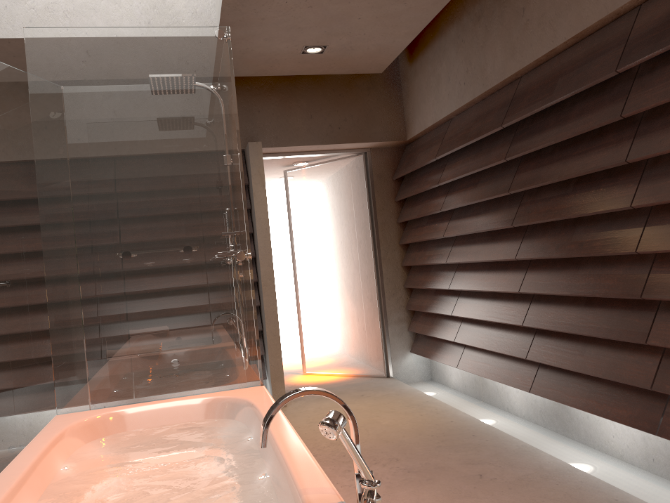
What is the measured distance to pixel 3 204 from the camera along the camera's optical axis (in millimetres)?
3053

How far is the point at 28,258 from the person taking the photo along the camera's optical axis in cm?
319

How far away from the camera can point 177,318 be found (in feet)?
9.33

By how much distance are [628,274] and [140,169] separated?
2217 millimetres

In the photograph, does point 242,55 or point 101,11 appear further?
point 242,55

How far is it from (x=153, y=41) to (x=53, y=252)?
106 cm

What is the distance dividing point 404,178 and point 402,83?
81cm

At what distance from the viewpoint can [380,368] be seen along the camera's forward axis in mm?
5442

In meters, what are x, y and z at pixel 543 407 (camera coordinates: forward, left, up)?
(3.71, -1.25, -0.93)

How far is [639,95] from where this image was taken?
8.24 feet

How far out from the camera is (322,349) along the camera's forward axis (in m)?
5.82

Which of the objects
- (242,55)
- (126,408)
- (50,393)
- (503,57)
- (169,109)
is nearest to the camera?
(126,408)

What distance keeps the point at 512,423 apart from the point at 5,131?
3.31 metres

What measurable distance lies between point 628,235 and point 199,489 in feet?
6.57

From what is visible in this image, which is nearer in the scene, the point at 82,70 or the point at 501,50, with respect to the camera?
the point at 82,70

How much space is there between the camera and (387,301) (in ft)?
17.7

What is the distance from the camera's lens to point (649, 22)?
8.17ft

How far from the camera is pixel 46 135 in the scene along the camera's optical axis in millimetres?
2749

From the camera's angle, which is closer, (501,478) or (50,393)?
(501,478)

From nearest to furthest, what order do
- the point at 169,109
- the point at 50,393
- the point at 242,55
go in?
the point at 169,109, the point at 50,393, the point at 242,55

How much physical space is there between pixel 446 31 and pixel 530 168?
144 centimetres

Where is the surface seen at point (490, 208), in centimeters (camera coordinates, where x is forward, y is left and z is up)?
(391, -98, 27)

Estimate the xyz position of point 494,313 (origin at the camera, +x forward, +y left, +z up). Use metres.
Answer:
(3.88, -0.99, -0.39)
